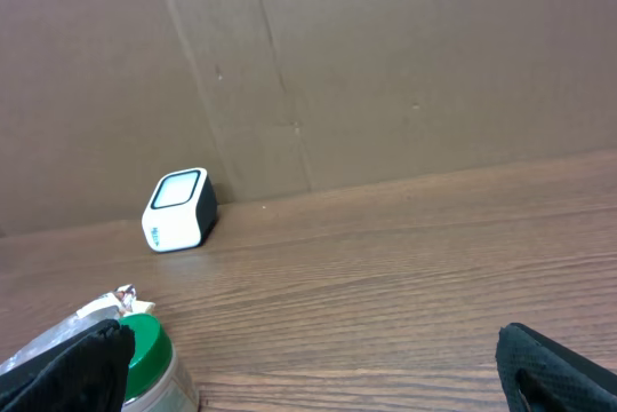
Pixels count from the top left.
the small bottle lateral side relative to the gripper: left
Wrist camera up/down from the gripper's centerline toward the small bottle: down
